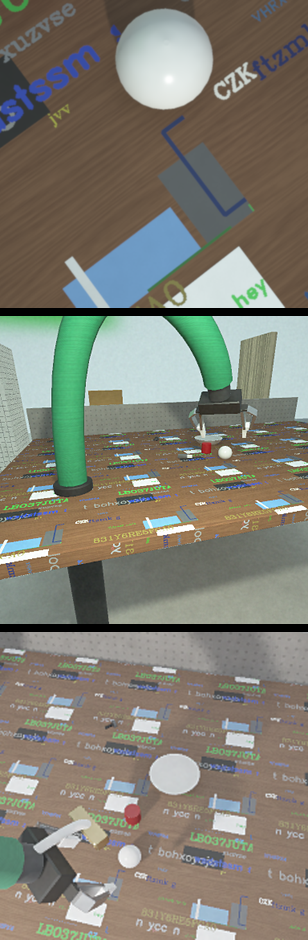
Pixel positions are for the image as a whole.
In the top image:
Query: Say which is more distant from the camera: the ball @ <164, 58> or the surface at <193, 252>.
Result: surface at <193, 252>
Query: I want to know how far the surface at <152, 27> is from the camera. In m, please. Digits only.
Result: 0.143
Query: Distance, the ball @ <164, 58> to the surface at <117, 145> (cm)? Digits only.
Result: 5.6
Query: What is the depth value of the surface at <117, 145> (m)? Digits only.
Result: 0.181
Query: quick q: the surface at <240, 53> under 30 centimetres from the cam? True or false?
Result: true
